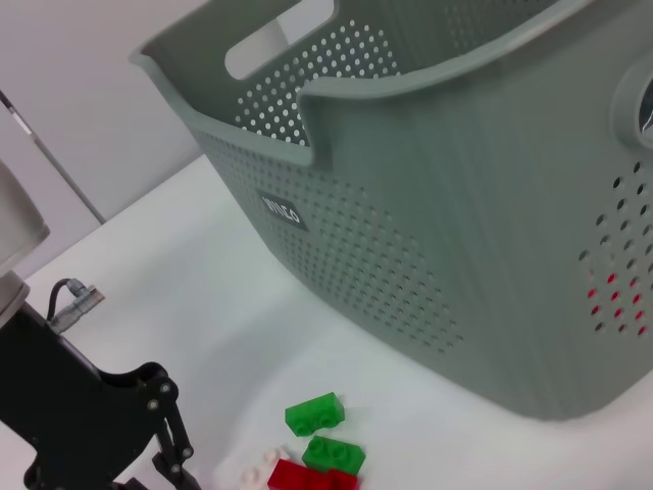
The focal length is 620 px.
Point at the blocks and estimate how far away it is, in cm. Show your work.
Pixel: (314, 413)
Opposite edges: (288, 425), (343, 405)
Size in pixels = √((343 - 288)² + (425 - 405)²) = 59 px
True size ≈ 3.4 cm
Depth = focal length · true size / size in pixels = 620 · 3.4 / 59 = 35.7 cm
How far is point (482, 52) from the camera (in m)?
0.180
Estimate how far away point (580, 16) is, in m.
0.181
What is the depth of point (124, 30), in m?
0.714
